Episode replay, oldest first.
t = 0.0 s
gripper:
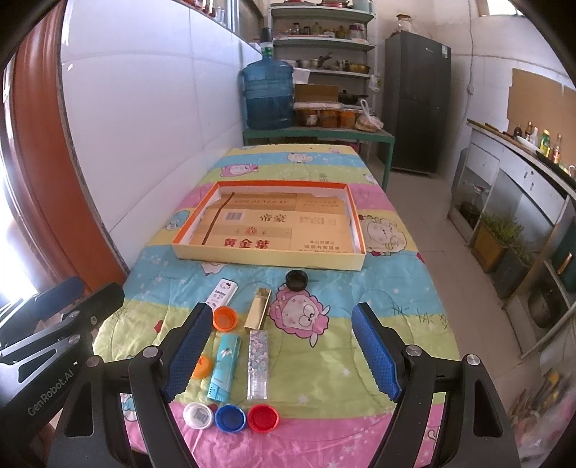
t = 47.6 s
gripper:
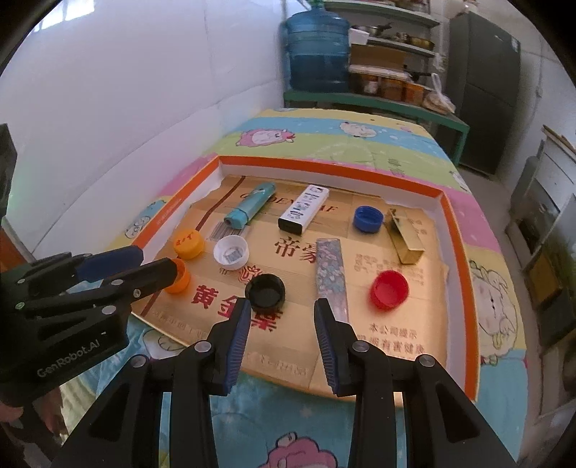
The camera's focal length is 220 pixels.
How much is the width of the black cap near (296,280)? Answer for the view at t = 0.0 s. 1.2 inches
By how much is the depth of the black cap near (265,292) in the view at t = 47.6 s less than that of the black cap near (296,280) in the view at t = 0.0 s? 5.1 inches
